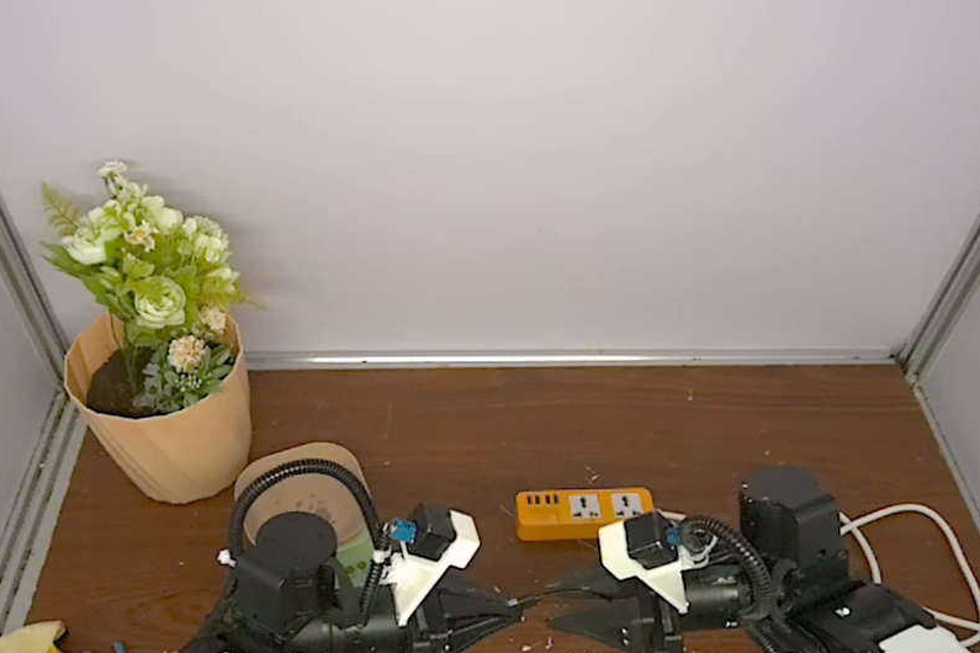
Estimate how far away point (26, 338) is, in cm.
119.4
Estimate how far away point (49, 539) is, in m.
1.069
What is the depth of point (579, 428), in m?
1.173
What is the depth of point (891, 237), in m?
1.100
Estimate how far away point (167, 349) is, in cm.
99.2
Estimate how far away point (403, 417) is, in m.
1.186
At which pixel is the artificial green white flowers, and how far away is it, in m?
(169, 283), 0.927 m
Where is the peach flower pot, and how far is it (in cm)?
(199, 454), 98.8 cm
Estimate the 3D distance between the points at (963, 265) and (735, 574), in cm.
69.9
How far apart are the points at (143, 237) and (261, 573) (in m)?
0.459
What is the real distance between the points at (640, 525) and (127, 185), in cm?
66.6
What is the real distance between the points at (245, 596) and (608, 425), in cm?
66.3
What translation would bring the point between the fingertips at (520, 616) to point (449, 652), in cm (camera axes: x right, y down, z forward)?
-5.8, 2.5, -1.6
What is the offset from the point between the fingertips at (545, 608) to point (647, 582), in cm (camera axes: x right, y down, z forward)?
6.4, -3.3, -7.9
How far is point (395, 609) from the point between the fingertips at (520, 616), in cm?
11.0
